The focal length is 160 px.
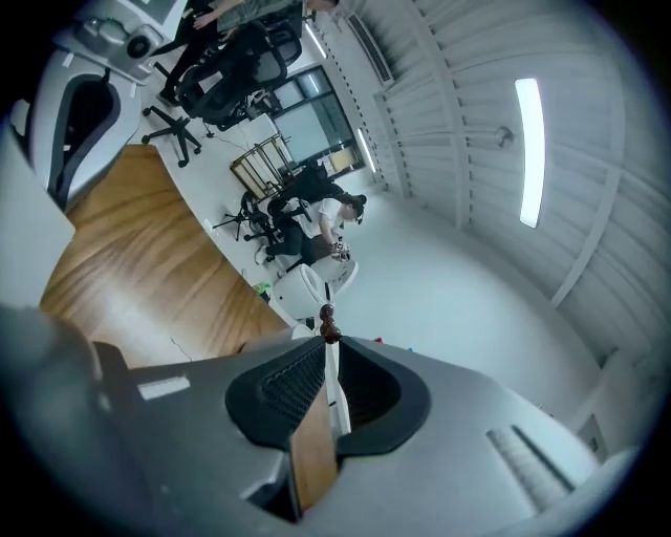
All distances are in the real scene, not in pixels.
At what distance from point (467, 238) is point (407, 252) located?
0.991m

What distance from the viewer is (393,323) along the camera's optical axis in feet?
5.418

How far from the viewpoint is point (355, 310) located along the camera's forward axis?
194.9 cm

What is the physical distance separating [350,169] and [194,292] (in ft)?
15.348

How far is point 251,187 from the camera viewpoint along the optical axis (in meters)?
2.012

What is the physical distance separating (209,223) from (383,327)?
1989 millimetres

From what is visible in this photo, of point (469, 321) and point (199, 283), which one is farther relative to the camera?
point (469, 321)

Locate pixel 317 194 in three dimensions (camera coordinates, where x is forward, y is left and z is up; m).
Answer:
(1.679, 0.187, 0.779)

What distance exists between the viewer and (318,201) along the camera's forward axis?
1.665 m

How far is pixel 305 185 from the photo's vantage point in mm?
1646

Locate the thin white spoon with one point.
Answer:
[332,385]

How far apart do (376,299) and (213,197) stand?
2158 mm

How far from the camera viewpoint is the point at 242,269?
1321 millimetres

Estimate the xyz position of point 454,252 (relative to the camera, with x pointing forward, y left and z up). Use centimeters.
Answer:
(195.1, -172.6, 17.4)

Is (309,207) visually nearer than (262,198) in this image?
Yes

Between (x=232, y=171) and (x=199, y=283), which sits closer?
(x=199, y=283)

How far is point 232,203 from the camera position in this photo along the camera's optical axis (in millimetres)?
1537

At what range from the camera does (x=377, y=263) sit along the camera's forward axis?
239.2 centimetres
